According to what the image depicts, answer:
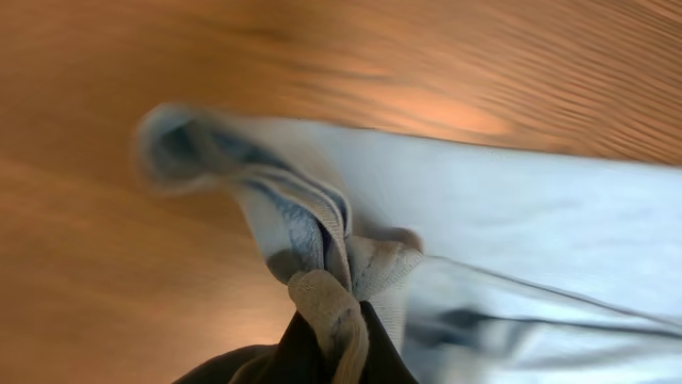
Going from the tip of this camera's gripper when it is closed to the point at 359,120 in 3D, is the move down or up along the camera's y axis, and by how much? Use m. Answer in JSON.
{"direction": "up", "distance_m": 0.078}

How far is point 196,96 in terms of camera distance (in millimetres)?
203

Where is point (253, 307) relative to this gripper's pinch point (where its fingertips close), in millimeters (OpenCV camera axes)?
(-60, 43, 138)

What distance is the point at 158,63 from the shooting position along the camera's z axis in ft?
0.648

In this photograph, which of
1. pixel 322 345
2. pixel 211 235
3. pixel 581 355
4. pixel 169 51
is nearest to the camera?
pixel 322 345

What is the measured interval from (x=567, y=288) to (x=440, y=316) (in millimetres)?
92

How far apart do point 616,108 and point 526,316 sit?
151 mm

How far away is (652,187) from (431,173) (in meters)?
0.151

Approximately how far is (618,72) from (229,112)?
244mm

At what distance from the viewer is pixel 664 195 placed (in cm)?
23.0

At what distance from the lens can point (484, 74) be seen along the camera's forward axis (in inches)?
8.31

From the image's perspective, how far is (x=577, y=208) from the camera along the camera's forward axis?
22.9 cm

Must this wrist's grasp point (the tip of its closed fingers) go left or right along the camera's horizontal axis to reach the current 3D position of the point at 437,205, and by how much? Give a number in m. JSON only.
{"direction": "right", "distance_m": 0.063}

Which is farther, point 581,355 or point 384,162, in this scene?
point 581,355

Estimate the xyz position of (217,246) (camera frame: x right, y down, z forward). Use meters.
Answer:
(-0.080, 0.035, 0.222)

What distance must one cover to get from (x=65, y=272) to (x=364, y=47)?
0.236 meters

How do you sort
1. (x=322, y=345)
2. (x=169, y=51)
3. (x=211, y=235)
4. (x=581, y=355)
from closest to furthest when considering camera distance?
(x=322, y=345) → (x=169, y=51) → (x=211, y=235) → (x=581, y=355)

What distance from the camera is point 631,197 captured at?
0.229 meters

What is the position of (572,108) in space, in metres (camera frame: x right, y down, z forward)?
(0.147, -0.054, 0.219)

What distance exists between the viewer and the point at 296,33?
0.654ft

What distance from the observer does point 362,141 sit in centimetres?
21.6

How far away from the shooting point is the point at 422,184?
0.223 m

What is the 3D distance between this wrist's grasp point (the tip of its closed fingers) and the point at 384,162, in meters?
0.138

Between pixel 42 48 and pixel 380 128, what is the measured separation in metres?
0.198

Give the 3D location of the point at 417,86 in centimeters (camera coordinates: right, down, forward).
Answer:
(4.5, -6.4, 21.0)

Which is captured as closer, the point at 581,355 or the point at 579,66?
the point at 579,66

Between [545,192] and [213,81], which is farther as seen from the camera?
[545,192]
